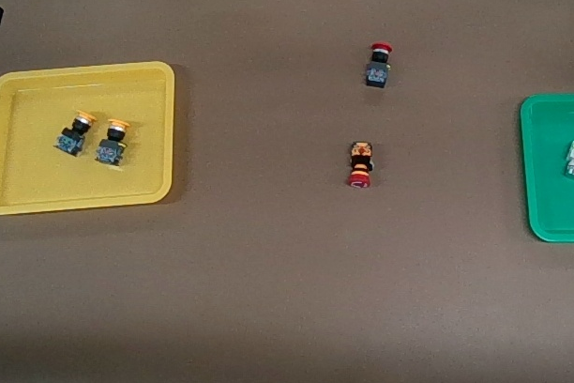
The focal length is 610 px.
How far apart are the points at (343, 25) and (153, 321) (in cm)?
62.4
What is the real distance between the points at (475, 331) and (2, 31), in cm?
103.2
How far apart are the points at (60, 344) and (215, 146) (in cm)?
40.2
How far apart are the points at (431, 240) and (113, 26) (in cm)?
72.6
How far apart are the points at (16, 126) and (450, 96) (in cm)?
79.1
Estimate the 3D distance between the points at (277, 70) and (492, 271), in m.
0.529
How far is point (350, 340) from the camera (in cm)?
99.2
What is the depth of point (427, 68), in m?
1.147
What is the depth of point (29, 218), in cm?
105.2
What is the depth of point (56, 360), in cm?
98.1
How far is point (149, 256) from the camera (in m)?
1.039
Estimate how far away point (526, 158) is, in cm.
106.8
